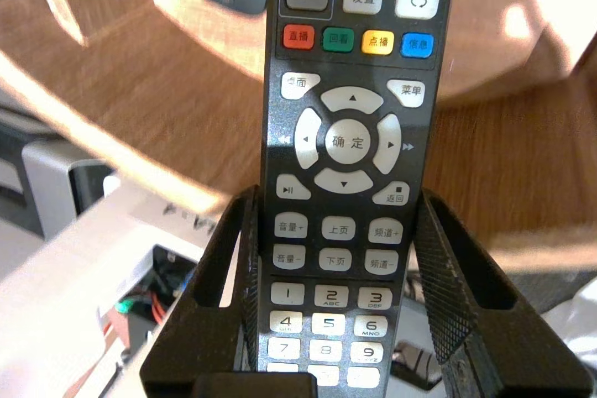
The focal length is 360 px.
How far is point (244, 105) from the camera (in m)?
0.230
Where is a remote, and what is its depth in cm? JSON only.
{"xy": [355, 48], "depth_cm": 10.0}
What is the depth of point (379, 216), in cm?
11.2
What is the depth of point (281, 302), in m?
0.120
